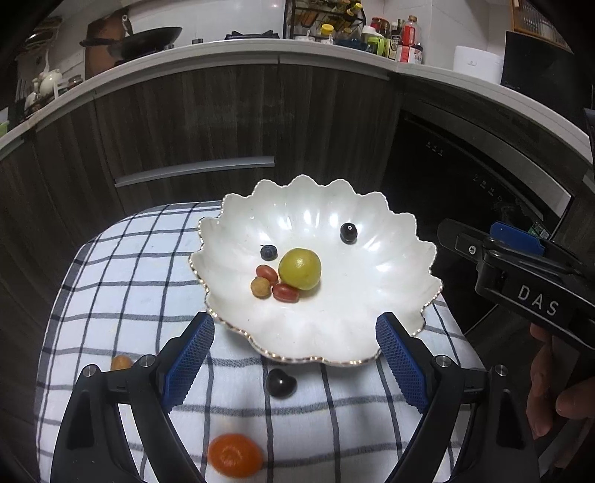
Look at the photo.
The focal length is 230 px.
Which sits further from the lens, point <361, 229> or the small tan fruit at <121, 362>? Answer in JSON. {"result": "point <361, 229>"}
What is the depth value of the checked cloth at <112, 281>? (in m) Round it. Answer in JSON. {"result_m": 0.25}
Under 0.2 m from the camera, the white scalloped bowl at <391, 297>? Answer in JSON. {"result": false}
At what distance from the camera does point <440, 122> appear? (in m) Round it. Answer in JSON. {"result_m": 0.44}
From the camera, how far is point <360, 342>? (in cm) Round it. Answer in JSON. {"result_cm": 21}
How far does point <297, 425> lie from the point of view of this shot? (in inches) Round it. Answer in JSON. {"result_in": 7}
